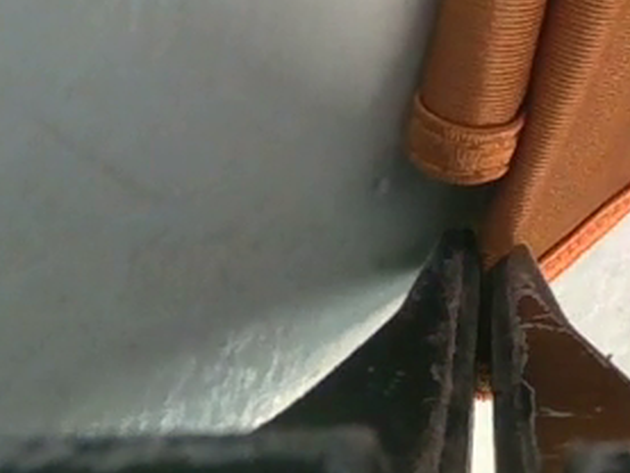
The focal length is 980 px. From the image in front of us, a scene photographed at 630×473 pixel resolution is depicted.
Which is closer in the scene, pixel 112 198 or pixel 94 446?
pixel 94 446

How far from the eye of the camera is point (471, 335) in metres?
0.102

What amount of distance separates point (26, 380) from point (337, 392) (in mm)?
31

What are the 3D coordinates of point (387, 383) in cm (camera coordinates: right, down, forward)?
(0.7, 1.3, 9.0)

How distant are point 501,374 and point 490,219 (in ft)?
0.171

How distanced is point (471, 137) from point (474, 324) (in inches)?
0.94

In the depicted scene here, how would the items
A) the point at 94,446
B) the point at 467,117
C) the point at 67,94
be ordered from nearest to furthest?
the point at 94,446
the point at 67,94
the point at 467,117

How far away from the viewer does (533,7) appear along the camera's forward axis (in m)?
0.115

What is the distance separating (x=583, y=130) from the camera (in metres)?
0.140

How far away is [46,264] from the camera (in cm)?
9.5

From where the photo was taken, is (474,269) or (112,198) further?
(474,269)

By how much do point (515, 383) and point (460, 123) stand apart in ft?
0.139

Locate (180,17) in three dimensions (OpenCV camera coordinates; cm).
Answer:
(-1.2, -2.0, 9.0)

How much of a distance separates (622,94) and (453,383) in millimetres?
76

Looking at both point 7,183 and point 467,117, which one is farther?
point 467,117

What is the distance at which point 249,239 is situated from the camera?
11.5 centimetres

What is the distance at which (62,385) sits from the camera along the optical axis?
10.6 cm

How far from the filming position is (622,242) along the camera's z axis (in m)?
0.216

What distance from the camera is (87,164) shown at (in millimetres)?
92

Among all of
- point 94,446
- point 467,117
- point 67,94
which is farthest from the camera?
point 467,117

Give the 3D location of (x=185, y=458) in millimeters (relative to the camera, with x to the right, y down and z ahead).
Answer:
(-4, 8, 37)

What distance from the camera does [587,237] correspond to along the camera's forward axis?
6.64 inches
